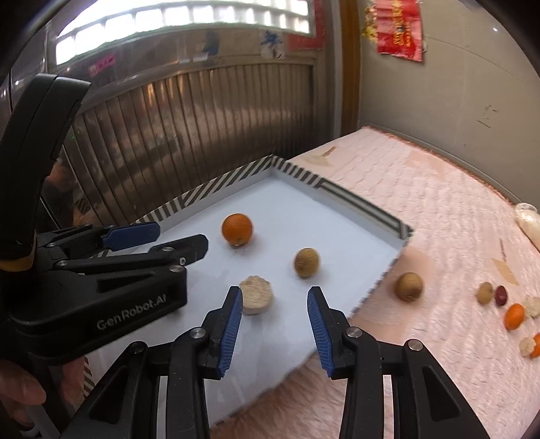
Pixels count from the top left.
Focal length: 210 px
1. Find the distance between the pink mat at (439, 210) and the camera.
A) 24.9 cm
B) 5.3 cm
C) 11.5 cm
A
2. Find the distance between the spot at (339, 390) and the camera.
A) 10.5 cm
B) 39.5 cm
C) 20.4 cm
A
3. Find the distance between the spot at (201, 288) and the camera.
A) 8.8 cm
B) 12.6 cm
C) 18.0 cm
C
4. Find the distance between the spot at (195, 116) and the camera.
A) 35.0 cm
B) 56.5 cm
A
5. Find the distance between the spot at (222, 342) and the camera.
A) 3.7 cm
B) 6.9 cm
B
